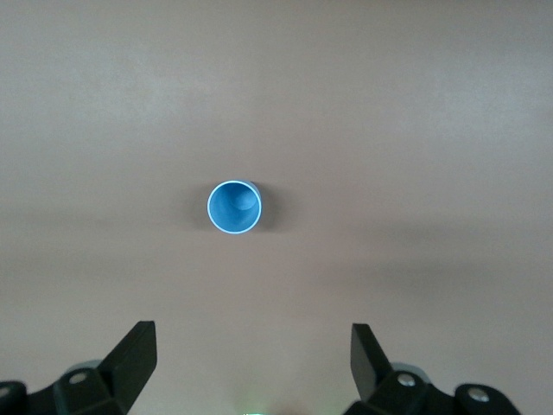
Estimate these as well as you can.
1. how far do I still have to push forward to be even with the light-blue cup
(in centimetres) Answer in JSON.
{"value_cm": 42.6}
2. What's the lateral misalignment of the light-blue cup relative to the jaws? (in centimetres) Answer in JSON. Count left as positive.
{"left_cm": 6.0}
3. In the wrist cam view, is the light-blue cup up or down from where the gripper points, and by how much? (in centimetres) Answer in JSON. Positive means down.
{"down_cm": -2.4}
